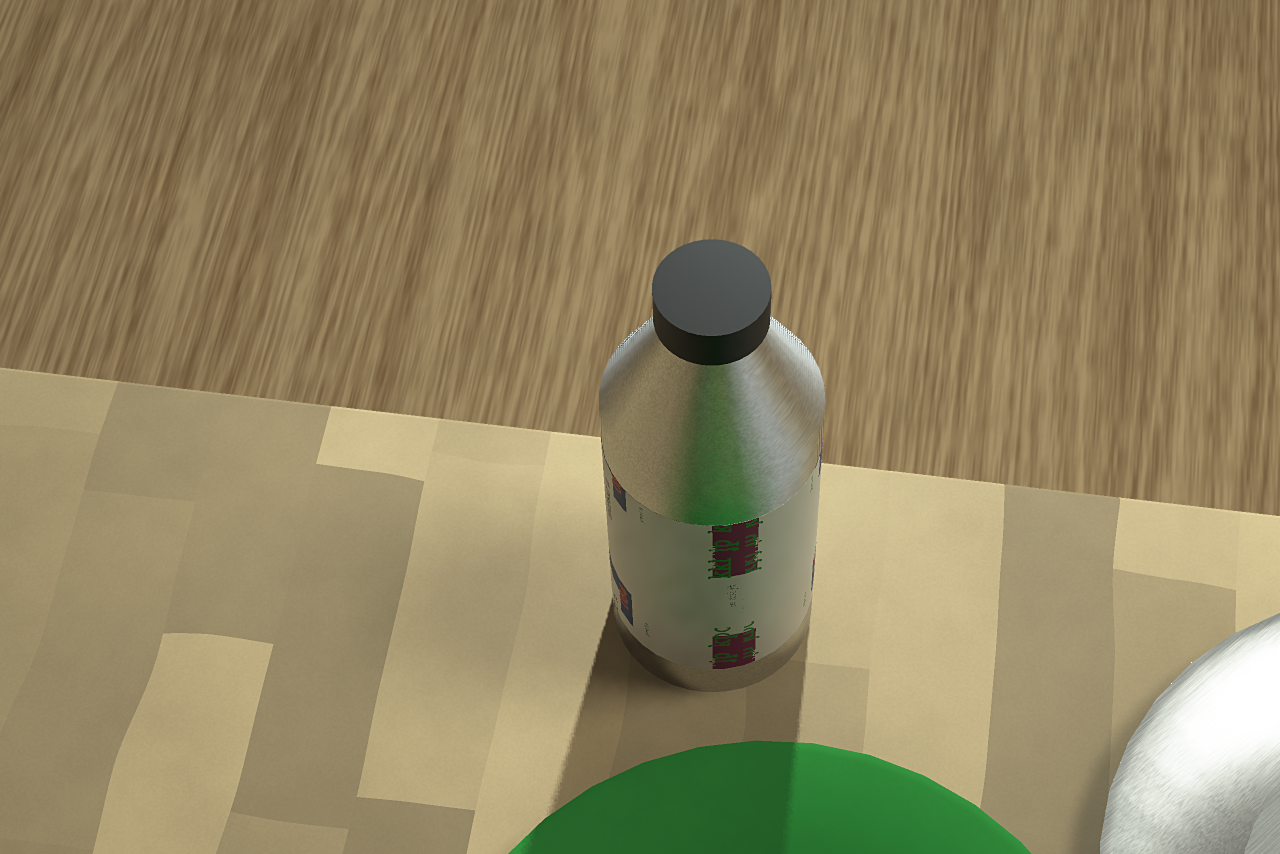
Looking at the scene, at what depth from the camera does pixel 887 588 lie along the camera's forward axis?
75.9 cm

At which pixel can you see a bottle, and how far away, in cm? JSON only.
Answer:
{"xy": [712, 475], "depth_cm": 64.2}

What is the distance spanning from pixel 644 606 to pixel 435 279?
1195mm

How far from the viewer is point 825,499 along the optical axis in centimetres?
77.7

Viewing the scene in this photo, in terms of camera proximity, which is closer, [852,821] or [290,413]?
[852,821]

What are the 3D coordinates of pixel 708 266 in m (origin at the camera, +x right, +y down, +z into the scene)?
(0.017, -0.040, 0.623)

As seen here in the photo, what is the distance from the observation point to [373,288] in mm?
1881

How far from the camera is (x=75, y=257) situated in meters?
1.905

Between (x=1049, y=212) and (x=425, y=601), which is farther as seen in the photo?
(x=1049, y=212)

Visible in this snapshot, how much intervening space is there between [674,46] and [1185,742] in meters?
1.359

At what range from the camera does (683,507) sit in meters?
0.653

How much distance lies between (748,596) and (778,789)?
0.188 ft

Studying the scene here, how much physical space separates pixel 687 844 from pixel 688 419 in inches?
5.42

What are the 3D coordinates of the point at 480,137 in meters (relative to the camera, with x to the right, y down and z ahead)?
(-0.126, -0.229, 1.959)

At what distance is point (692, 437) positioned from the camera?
63.8 centimetres

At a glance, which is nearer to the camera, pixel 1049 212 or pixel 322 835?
pixel 322 835

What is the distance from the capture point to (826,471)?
2.566 feet

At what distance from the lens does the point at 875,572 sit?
76.2 centimetres
